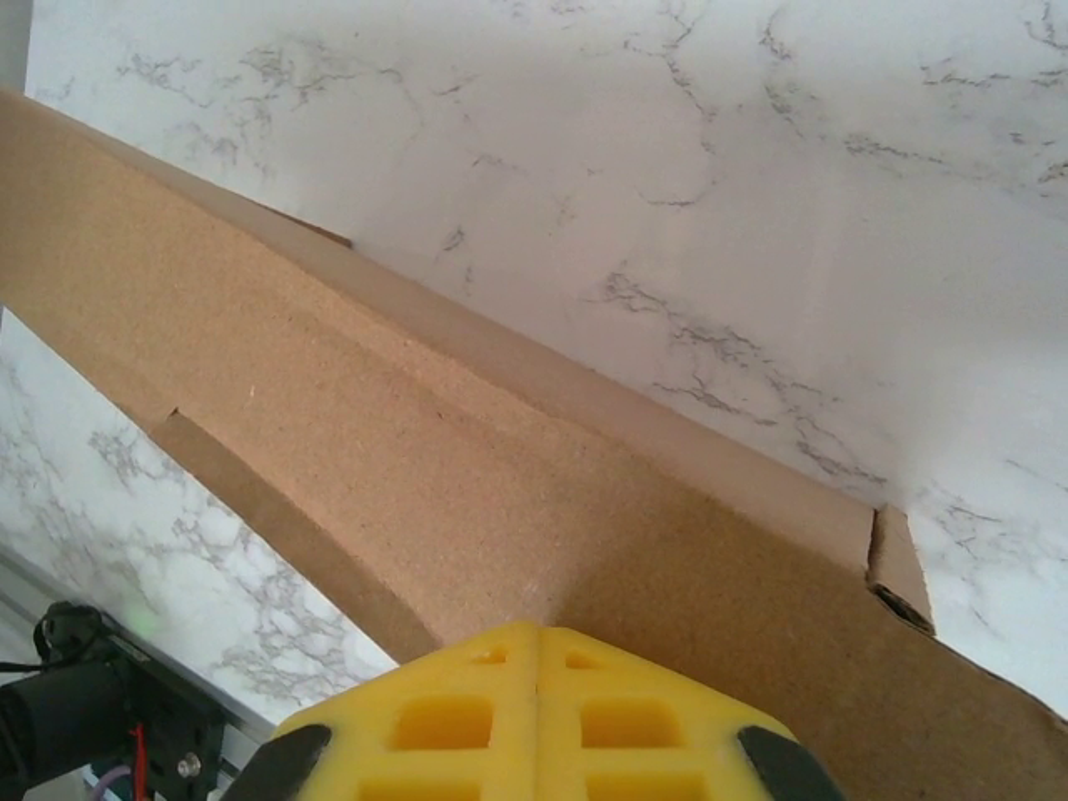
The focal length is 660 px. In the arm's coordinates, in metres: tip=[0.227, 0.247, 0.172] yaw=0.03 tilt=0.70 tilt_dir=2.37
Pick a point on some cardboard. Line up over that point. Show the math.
Cardboard: pixel (458, 479)
Where the gripper would land: (769, 528)
Gap right in the picture: about -0.018 m
Gap up in the picture: about 0.025 m
Picture right, in the arm's axes = (cos(yaw), sin(yaw)) = (cos(0.03), sin(0.03)) = (1.000, 0.030)
Picture up, in the arm's axes = (-sin(yaw), cos(yaw)) = (-0.030, 1.000)
Move = gap right * picture right + gap up * picture up = -0.018 * (1.000, 0.030) + 0.025 * (-0.030, 1.000) = (-0.019, 0.024) m
Target = tip + move = (0.227, 0.247) + (-0.019, 0.024) = (0.208, 0.271) m
Length of the move = sqrt((-0.019)^2 + 0.024^2) = 0.031 m
Lined up already (within 0.02 m)? 0.031 >= 0.02, so no
